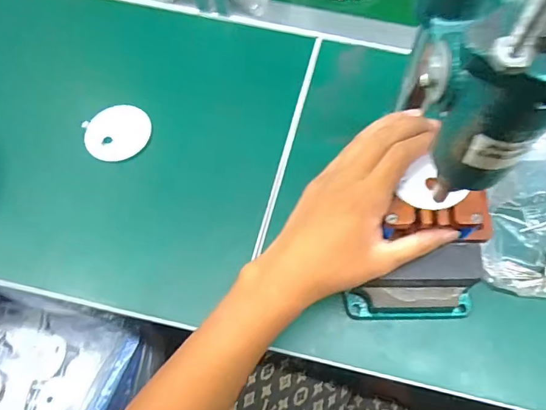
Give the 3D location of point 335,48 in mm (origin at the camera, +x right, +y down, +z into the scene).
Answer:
(72, -172, 499)

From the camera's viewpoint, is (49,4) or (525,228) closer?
(525,228)

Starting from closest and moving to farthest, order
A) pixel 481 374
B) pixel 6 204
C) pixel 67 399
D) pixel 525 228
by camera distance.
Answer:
pixel 481 374 → pixel 525 228 → pixel 6 204 → pixel 67 399

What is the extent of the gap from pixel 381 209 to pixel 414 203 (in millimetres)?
25

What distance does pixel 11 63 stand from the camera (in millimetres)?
575

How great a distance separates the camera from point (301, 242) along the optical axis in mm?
330

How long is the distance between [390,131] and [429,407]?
88.4 centimetres

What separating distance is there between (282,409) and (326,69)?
1.207 feet

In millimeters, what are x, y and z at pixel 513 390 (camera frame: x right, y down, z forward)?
(205, 157, 363)

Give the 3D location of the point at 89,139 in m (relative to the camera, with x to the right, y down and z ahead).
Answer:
(-0.178, -0.063, 0.465)

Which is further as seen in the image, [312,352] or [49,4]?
[49,4]

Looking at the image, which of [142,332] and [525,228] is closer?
[525,228]

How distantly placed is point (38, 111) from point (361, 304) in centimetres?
43.9

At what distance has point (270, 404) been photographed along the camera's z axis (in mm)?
474

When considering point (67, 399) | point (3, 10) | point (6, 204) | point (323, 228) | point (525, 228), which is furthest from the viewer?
point (67, 399)

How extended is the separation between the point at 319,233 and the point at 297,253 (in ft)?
0.071

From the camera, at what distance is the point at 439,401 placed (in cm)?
98.6

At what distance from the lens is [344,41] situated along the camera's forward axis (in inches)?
19.93

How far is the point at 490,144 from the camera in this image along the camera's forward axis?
20.4 cm

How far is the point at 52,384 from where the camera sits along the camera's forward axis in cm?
69.6

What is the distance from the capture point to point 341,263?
1.052 feet

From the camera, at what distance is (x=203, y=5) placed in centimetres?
52.6

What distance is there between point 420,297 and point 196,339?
18.2 centimetres
